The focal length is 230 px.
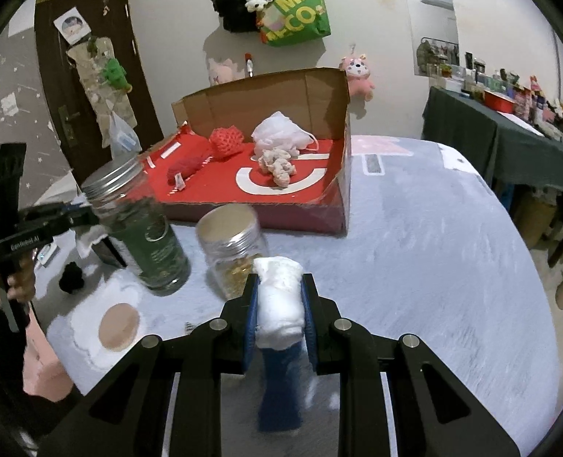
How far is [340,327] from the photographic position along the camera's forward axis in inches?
2.96

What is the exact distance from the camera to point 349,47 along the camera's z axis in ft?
2.790

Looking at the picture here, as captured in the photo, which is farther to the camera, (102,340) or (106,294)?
(106,294)

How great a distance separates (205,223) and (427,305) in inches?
6.87

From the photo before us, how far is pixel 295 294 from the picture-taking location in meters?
0.105

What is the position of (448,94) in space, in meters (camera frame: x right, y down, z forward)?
(0.743, -0.586, 0.658)

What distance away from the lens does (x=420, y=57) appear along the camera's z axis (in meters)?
0.750

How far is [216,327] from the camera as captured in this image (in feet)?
0.246

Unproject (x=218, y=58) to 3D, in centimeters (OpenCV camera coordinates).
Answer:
(-37.8, -102.1, 103.4)

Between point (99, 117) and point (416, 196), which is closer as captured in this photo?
point (416, 196)

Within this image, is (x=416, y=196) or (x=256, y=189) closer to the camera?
(x=416, y=196)

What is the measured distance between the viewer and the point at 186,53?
1026mm

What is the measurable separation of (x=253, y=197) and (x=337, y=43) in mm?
1128

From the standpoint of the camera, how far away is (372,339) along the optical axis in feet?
0.224

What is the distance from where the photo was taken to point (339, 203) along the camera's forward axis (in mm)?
182

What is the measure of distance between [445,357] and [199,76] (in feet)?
5.294

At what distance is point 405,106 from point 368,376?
1.347m

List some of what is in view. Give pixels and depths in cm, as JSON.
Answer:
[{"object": "tan disc", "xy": [119, 326], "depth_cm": 15.5}, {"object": "box", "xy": [280, 220], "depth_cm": 22.0}, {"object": "silver lid", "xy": [113, 176], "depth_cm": 12.3}]
